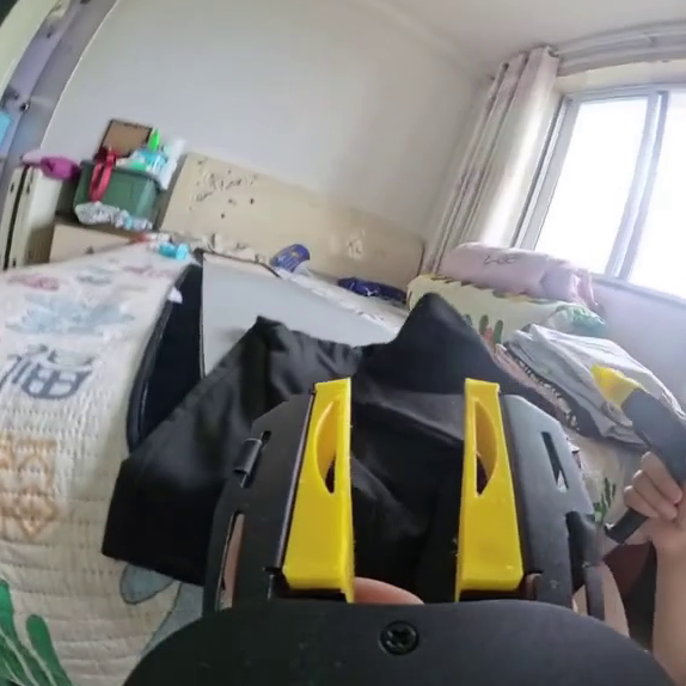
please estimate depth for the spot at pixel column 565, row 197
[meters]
About 3.658 m from the camera.
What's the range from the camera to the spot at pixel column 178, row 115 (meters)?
The camera is 3.790 m from the spot at pixel column 178, row 115.
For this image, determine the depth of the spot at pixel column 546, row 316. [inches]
79.8 in or so.
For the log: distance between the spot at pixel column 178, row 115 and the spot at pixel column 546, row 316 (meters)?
Approximately 5.001 m.
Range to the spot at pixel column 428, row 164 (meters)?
The spot at pixel column 428, row 164 sits about 5.048 m away.
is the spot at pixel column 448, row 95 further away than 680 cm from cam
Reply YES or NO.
NO
